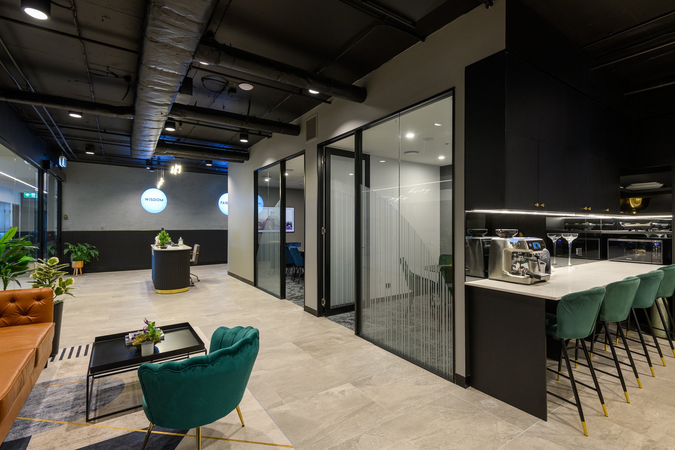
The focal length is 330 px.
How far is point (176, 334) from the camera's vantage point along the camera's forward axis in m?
3.28

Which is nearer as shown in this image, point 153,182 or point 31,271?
point 31,271

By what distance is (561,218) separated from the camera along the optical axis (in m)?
4.05

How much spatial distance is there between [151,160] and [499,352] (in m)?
10.9

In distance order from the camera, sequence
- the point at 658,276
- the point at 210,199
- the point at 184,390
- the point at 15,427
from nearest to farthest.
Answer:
1. the point at 184,390
2. the point at 15,427
3. the point at 658,276
4. the point at 210,199

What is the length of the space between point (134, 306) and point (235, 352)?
5.32 meters

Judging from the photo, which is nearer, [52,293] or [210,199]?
[52,293]

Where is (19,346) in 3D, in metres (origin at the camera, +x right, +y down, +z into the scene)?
(-2.56, 0.98, 2.65)

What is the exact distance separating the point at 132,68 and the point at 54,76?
1.29m

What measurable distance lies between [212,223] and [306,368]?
10.3 meters

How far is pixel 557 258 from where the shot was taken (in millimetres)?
4070

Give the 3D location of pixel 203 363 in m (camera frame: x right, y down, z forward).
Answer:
(-0.73, 0.76, 1.79)

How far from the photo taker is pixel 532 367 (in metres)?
2.50

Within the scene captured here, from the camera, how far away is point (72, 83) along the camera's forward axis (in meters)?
4.80

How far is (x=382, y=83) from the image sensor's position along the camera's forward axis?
156 inches

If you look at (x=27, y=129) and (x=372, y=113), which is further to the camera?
(x=27, y=129)

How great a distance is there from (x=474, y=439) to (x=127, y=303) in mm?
6386

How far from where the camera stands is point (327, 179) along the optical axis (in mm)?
5215

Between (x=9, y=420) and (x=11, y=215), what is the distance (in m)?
4.67

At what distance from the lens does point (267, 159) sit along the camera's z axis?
714 cm

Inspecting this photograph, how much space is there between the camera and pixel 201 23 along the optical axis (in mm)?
2532

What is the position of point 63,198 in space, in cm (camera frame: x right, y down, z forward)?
(-852, -83, 1024)

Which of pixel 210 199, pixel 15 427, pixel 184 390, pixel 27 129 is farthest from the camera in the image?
pixel 210 199
